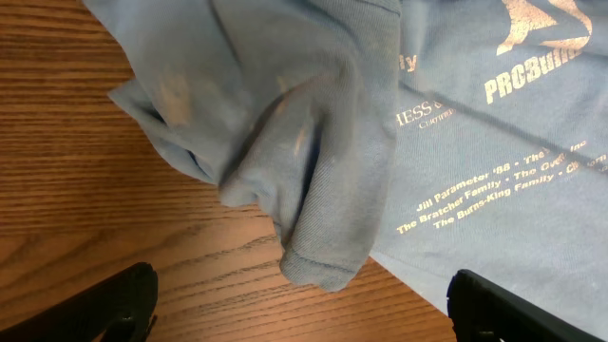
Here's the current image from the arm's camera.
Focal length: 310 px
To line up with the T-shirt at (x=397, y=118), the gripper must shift right.
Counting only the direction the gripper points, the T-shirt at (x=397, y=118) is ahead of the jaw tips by 3.0 in.
